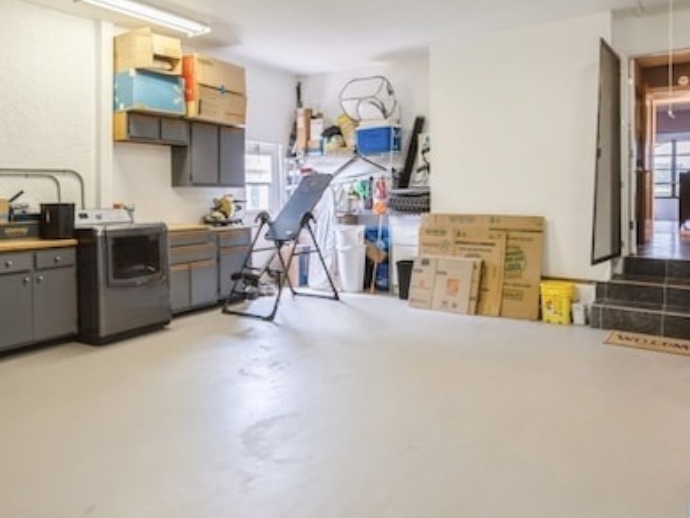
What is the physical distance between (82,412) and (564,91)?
5.07 meters

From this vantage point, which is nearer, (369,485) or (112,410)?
(369,485)

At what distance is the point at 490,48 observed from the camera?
581cm

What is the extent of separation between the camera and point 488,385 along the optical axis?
11.8ft

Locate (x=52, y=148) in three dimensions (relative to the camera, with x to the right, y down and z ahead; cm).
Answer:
(-276, -106, 520)

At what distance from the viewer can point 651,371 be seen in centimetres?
381

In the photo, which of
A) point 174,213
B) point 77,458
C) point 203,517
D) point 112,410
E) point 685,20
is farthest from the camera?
point 174,213

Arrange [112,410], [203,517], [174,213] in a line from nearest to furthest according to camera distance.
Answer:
[203,517]
[112,410]
[174,213]

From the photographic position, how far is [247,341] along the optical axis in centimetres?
480

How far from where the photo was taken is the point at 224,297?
6252 millimetres

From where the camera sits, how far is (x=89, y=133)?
5.45m

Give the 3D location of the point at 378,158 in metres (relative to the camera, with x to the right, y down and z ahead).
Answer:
(0.46, -1.35, 7.16)

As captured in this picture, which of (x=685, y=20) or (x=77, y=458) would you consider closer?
(x=77, y=458)

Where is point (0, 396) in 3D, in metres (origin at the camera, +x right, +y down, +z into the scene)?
(-2.18, 0.86, 3.61)

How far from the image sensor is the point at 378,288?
710 cm

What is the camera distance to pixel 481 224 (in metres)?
5.97

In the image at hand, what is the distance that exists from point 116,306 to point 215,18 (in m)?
2.90

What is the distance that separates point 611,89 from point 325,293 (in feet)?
13.1

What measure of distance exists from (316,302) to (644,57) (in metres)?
4.42

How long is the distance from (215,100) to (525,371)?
4.32 m

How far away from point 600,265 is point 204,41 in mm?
4977

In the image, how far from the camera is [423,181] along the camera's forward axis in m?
6.82
